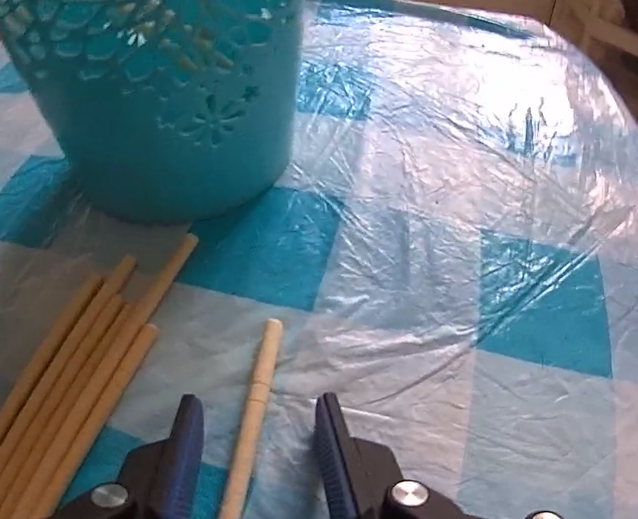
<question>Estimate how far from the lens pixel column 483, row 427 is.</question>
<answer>12.6 cm.</answer>
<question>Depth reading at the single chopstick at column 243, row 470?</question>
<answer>11.5 cm.</answer>
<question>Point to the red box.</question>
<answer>I can't spot any red box.</answer>
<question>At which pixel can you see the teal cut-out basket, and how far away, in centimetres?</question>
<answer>column 142, row 24, 10.4 cm</answer>
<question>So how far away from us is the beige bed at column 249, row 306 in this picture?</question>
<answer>I don't see the beige bed anywhere in the frame.</answer>
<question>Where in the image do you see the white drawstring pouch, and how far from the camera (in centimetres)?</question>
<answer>I can't spot any white drawstring pouch.</answer>
